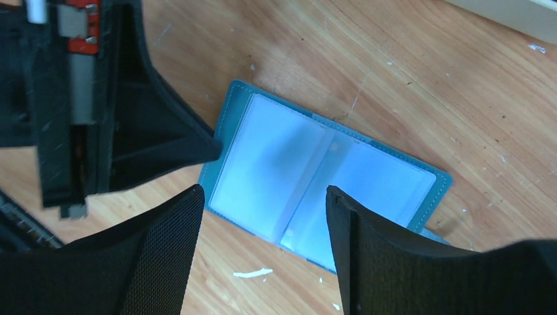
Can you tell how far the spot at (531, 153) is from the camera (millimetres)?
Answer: 175 millimetres
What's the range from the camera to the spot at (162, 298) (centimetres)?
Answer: 9.4 centimetres
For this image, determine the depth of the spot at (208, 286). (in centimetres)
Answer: 24.3 centimetres
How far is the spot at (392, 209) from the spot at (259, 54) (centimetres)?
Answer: 13.8 centimetres
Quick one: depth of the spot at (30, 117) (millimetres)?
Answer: 104 millimetres
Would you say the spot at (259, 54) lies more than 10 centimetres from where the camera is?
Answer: Yes
